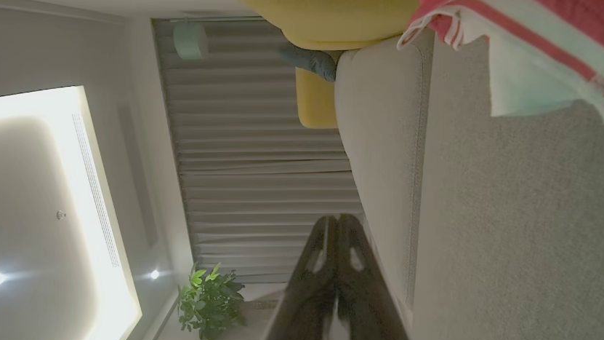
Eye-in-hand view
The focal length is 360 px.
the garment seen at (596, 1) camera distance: 9 cm
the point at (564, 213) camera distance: 16 cm
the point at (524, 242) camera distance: 19 cm
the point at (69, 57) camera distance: 276 cm
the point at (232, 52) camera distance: 355 cm
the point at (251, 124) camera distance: 375 cm
